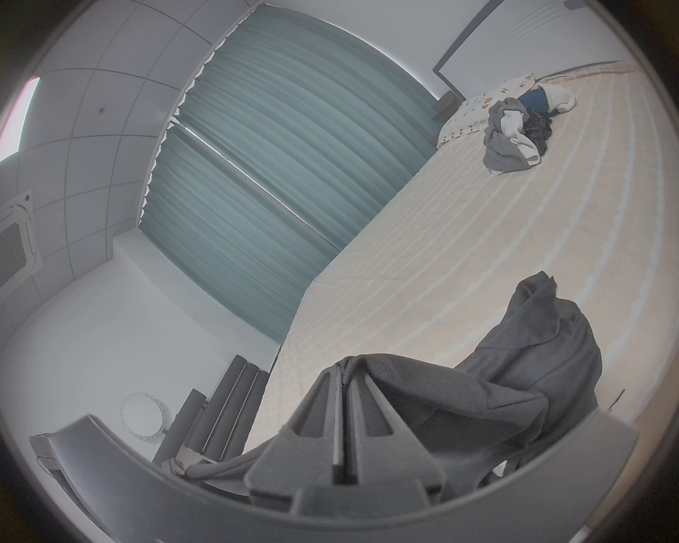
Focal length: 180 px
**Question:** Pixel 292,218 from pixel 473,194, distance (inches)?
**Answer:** 60.6 inches.

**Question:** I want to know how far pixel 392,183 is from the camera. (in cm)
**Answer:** 150.7 centimeters.

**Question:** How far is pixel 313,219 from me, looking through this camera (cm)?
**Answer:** 168.4 centimeters.

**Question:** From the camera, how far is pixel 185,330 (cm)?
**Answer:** 177.2 centimeters.

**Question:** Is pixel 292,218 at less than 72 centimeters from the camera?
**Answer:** No.

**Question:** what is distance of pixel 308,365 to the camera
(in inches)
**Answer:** 22.8 inches.

